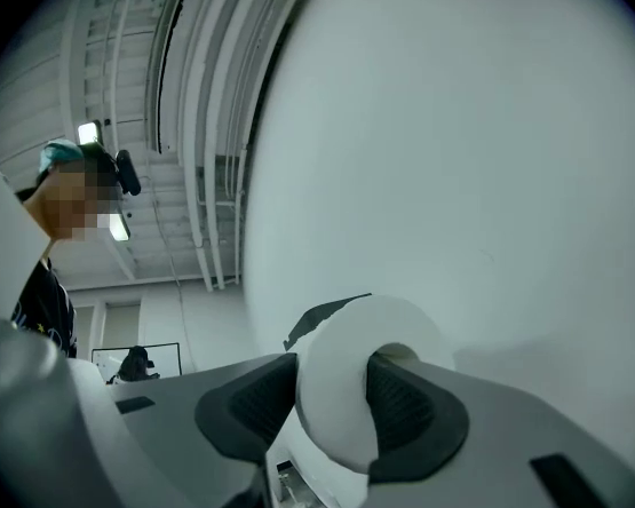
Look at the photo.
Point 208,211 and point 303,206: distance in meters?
approx 1.48m
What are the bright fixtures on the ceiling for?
They are normally used to light the room.
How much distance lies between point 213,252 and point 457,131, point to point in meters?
roughly 2.20m
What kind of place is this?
An indoor room with exposed ceiling pipes
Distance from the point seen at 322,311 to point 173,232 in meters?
Somewhere around 2.51m.
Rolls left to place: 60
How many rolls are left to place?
There are 60 rolls left to place.
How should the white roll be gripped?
Grip it gently but firmly so it isn't crushed or dropped.
